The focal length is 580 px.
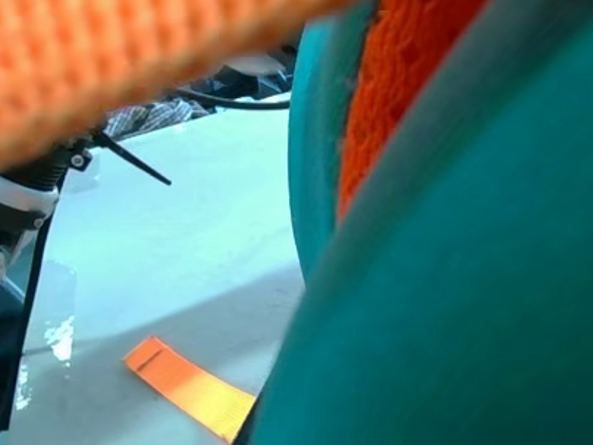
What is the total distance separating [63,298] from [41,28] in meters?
0.452

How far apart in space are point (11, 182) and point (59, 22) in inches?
10.46

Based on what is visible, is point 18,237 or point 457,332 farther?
point 18,237

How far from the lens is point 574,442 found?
0.166 feet

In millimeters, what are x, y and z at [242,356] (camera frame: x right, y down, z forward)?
(-34, 85, 364)

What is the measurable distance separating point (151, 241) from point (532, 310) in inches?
18.69

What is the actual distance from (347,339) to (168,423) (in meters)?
0.310

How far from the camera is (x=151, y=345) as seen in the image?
38.2 centimetres

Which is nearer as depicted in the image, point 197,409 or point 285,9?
point 285,9

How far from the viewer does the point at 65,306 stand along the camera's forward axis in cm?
45.1

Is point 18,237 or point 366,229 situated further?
point 18,237

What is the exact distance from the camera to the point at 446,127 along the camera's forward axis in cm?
4.7

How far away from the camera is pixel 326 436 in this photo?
0.053 metres

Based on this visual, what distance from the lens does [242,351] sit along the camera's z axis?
1.203ft

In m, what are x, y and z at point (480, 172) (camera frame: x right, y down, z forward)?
(0.014, -0.004, 0.045)

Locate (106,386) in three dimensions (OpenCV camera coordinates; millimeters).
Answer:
(-123, 106, 367)

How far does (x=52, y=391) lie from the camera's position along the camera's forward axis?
37.4 centimetres

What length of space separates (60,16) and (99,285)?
44.7 cm

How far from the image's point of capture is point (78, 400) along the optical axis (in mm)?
362

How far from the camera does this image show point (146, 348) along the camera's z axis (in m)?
0.381
